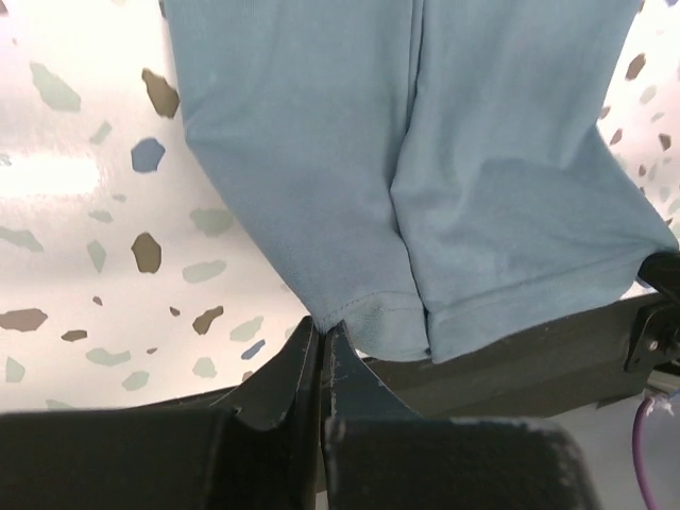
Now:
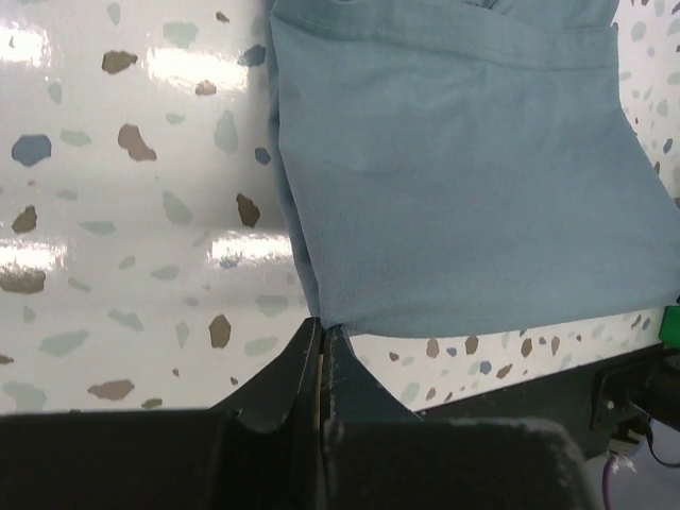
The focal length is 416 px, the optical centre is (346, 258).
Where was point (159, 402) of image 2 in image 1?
[84, 334]
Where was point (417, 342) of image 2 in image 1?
hidden
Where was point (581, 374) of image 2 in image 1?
[621, 311]
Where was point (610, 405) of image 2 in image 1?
[653, 345]
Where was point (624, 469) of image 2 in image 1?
[659, 411]
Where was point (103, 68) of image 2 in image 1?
out of view
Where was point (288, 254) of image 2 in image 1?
hidden
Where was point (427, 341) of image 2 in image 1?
hidden
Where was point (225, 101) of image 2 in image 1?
out of view
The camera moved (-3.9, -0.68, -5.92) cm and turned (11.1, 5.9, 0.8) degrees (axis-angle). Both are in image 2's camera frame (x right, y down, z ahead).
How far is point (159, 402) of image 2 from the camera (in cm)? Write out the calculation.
Match in image 1: (84, 334)
Lens distortion: small
Corrected for the turn = (84, 334) rotated by (-11.1, -5.9, -0.8) degrees = (3, 436)
Shift in x = 3 - 159 = -156 px
Pixels from centre = 3 - 346 = -343 px
Depth = (focal length · move right - pixels from centre · move ahead) / shift = (416 · (-3.9) - (-343) · (-5.92)) / (-156) = (-1622.4 - 2030.56) / (-156) = -3652.96 / (-156) = 23.4 cm
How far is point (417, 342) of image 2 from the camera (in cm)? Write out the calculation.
Match in image 1: hidden, so can't triangulate
Depth ≈ 31.0 cm
